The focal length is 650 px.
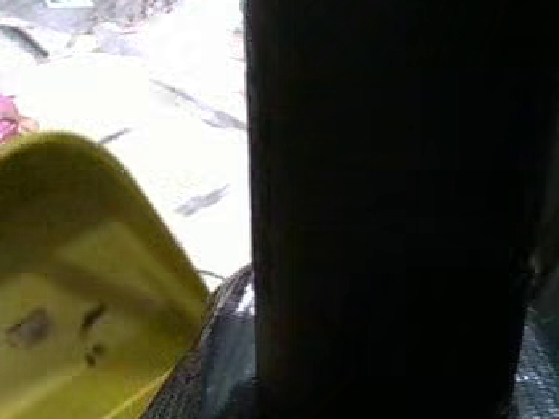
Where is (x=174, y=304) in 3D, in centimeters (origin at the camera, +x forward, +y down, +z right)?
(58.9, 8.6, -9.5)

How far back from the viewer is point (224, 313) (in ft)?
0.243

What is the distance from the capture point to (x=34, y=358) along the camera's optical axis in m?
0.556

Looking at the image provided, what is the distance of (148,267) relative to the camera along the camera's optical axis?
58.0 cm

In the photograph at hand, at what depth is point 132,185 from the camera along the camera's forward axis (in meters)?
0.529

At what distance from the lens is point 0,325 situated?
54.9cm

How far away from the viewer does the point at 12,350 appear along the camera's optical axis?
55.1 cm

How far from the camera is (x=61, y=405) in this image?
0.554 meters

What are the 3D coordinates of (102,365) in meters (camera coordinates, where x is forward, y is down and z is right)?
(0.569, 0.136, -0.155)

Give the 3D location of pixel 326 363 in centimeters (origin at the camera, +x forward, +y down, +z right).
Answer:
(5.7, 1.4, 0.4)

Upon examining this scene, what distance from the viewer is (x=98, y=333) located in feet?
1.874

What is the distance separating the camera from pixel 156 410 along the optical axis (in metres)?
0.067
